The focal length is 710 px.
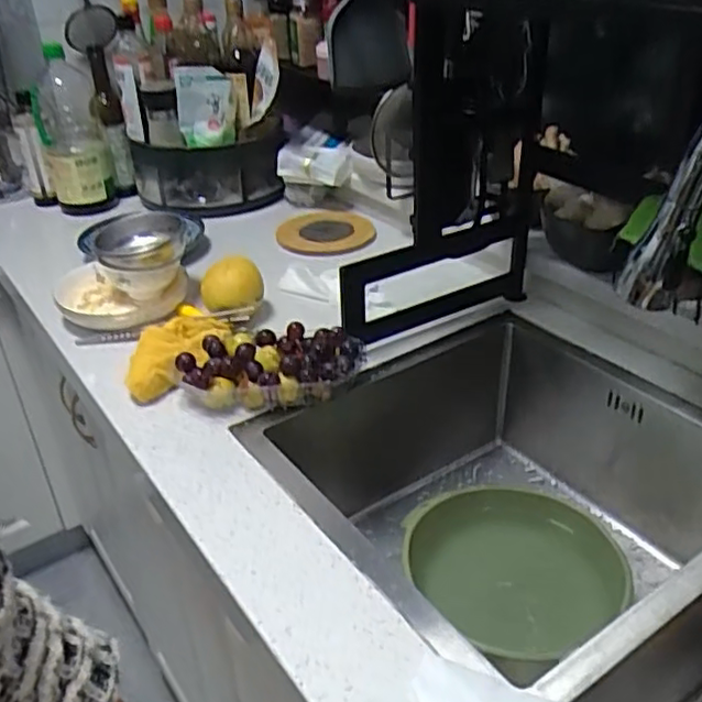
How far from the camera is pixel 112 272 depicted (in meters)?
0.939

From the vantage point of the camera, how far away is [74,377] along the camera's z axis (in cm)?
88.3

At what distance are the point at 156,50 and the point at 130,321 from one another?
538 millimetres

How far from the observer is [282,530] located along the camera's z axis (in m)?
0.643

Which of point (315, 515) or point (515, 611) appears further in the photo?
point (515, 611)

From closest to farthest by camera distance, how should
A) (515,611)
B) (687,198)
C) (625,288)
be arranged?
1. (687,198)
2. (625,288)
3. (515,611)

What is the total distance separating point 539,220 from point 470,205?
0.139 metres

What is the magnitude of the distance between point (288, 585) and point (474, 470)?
1.476 ft

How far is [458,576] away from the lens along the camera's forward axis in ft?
2.583

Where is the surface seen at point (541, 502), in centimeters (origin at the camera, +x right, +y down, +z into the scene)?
(22.1, 17.5, 82.9)

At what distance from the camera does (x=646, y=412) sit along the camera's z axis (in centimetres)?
80.9

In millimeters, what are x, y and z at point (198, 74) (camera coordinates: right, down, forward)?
(-253, -459, 1185)

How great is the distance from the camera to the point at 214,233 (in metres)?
1.286

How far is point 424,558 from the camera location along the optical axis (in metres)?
0.802

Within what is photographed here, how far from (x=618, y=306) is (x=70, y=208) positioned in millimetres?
949

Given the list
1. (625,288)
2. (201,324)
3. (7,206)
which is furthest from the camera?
(7,206)

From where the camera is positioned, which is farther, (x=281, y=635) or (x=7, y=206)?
(x=7, y=206)

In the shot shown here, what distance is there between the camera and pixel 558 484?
37.10 inches

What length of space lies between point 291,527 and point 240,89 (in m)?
0.821

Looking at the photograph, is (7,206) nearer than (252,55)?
No

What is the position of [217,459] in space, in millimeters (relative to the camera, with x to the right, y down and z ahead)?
(-136, 110, 729)

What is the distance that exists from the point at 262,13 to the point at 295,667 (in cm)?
108.6

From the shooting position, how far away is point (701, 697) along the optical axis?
675mm
